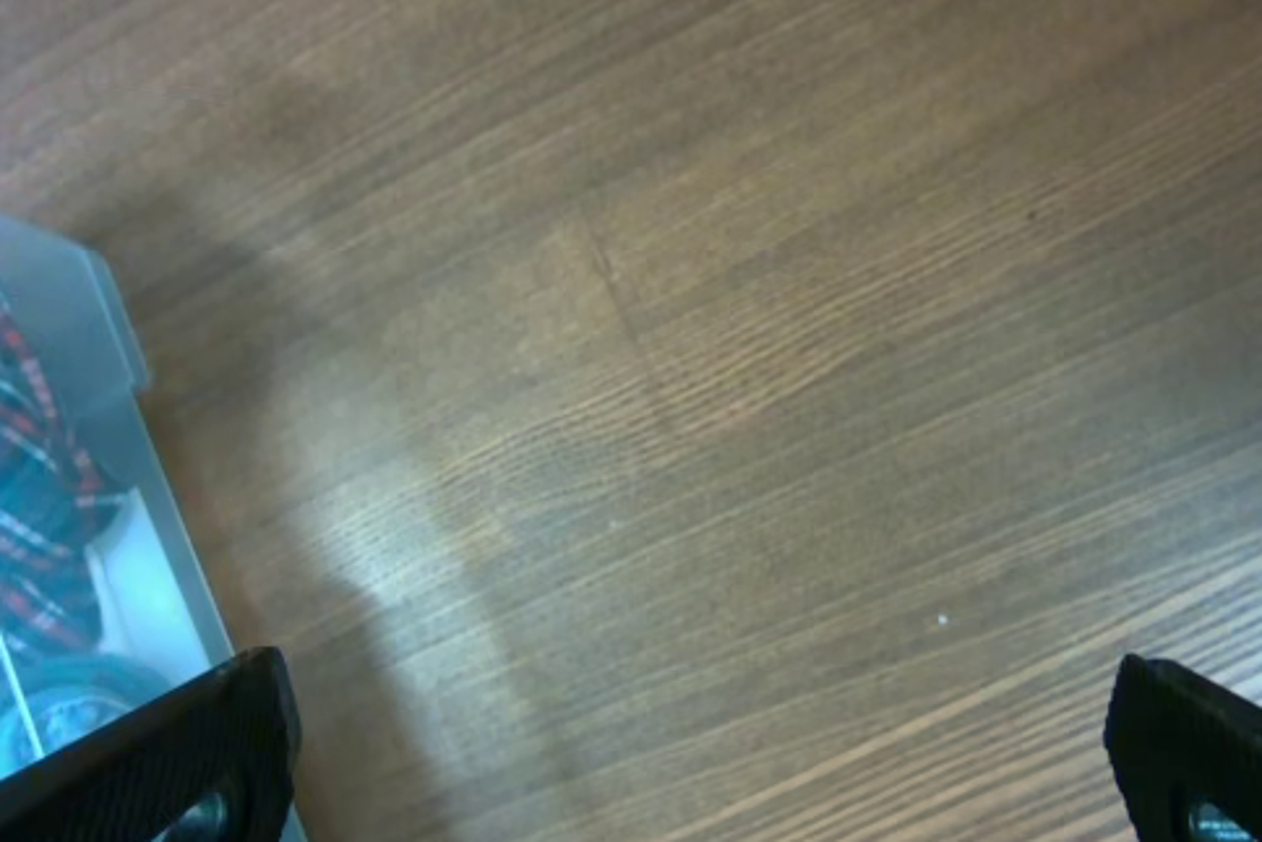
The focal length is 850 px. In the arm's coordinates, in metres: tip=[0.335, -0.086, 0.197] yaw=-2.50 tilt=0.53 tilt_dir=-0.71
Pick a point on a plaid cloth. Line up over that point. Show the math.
Plaid cloth: pixel (37, 499)
Spot straight below the gripper: (796, 532)
Error right in the image ≈ -0.249 m
Error up in the image ≈ 0.009 m
Image right, in the arm's axes = (cos(yaw), sin(yaw)) = (cos(-2.50), sin(-2.50)) = (-0.801, -0.598)
Image up, in the arm's axes = (-sin(yaw), cos(yaw)) = (0.598, -0.801)
Move = error right × image right + error up × image up = -0.249 × (-0.801, -0.598) + 0.009 × (0.598, -0.801) = (0.205, 0.142) m
Goal = tip + move = (0.335, -0.086) + (0.205, 0.142) = (0.540, 0.056) m
Distance to move = √(0.205² + 0.142²) = 0.249 m
Lined up before moving (within 0.02 m)? 0.249 ≥ 0.02, so no
